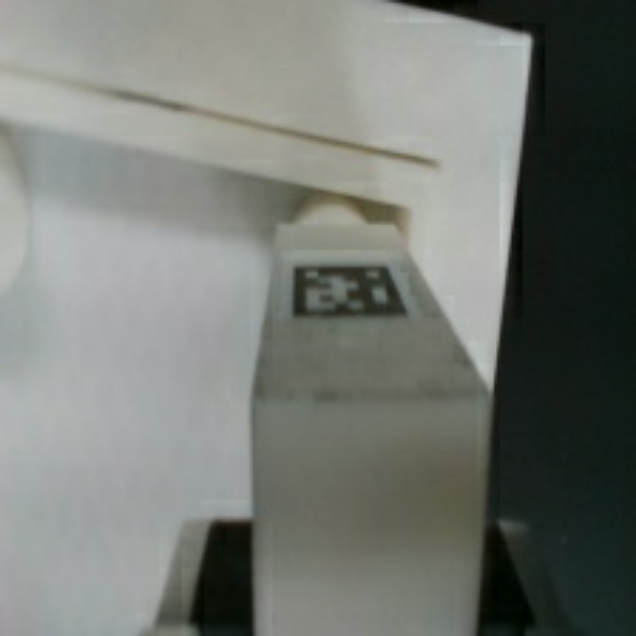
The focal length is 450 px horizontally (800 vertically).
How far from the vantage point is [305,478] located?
6.0 cm

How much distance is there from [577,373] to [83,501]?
17.2 centimetres

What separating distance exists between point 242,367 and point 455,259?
0.236 feet

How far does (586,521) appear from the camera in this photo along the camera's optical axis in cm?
16.0

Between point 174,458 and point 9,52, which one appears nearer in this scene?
point 9,52

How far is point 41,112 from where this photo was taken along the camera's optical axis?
0.377 ft

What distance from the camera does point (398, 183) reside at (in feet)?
0.38

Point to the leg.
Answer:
(364, 427)

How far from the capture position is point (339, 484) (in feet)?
0.20

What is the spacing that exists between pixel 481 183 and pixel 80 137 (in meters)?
0.12

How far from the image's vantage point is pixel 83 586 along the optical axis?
162 mm

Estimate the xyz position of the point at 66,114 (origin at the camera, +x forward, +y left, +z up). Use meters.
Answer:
(0.115, 0.065, 0.028)

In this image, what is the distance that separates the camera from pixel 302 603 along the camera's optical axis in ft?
0.20

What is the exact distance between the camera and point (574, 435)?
155 mm

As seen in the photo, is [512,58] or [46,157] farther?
[46,157]

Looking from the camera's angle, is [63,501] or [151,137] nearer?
[151,137]

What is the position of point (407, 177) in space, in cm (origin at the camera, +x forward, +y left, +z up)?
(11.7, -2.2, 2.0)

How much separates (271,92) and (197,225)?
0.04m
